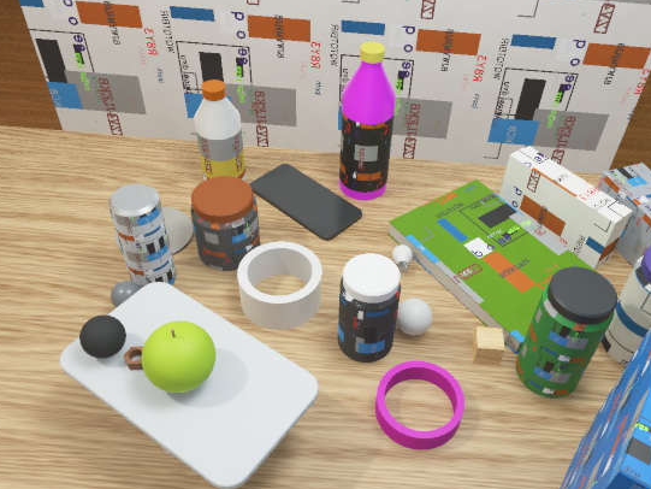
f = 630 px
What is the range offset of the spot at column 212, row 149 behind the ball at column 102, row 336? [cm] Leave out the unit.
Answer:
28.0
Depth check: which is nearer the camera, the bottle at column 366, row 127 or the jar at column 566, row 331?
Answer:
jar
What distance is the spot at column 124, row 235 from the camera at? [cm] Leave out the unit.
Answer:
70.8
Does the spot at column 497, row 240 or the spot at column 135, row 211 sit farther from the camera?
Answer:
spot at column 497, row 240
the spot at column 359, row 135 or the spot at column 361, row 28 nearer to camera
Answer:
spot at column 359, row 135
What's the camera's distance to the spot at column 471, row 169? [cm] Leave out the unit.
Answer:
96.3
